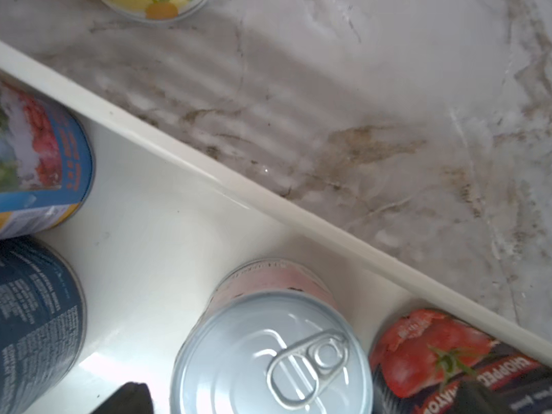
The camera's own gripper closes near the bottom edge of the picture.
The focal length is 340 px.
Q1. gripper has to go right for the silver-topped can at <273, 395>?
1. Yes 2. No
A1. 2

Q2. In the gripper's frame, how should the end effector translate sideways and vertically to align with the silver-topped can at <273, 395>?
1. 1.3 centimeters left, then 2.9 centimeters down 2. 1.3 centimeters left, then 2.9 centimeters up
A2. 1

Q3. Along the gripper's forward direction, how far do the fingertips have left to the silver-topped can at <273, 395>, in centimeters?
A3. 2.2 centimeters.

